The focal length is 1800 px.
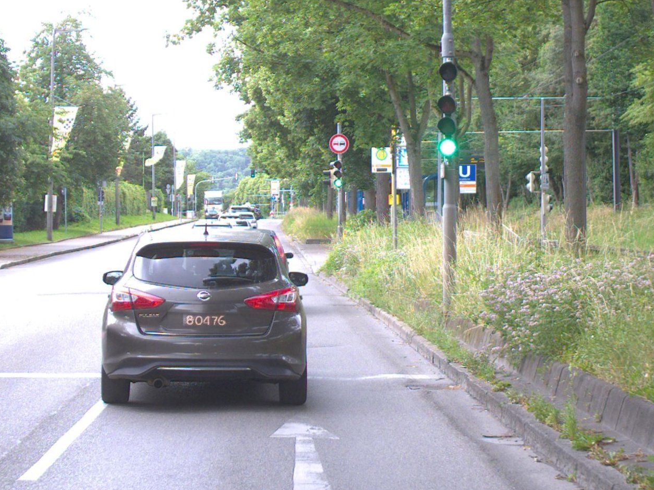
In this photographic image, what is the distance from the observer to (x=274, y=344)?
47.7 ft

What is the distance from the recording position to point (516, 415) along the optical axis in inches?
557

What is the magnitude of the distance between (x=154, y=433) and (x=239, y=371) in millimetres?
1085

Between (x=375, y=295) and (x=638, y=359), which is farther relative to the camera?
(x=375, y=295)

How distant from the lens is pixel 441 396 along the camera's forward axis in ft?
54.4

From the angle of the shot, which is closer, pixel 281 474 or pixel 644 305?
pixel 281 474

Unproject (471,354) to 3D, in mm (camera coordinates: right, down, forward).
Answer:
(1529, 1156, 19083)

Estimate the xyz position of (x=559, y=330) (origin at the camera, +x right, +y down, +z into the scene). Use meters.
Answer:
(1.97, 0.72, 15.25)

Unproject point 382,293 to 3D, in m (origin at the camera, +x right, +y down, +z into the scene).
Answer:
(1.06, 0.94, 34.64)

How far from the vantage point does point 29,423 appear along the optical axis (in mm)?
14369

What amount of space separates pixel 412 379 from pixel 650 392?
6.70 metres

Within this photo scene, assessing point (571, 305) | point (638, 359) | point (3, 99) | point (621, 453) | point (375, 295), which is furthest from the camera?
point (3, 99)

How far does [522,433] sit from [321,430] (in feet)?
5.07

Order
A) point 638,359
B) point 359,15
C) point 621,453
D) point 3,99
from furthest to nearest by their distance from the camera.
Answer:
1. point 3,99
2. point 359,15
3. point 638,359
4. point 621,453

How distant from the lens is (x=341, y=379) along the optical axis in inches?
732

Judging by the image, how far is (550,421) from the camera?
1310cm

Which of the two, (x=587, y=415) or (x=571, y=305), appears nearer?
(x=587, y=415)

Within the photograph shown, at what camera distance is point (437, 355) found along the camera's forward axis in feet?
70.6

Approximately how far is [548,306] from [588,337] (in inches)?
17.4

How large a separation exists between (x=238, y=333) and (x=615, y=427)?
11.6 ft

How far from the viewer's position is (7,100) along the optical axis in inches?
2600

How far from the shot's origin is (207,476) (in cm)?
1117

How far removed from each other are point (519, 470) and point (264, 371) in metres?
3.29
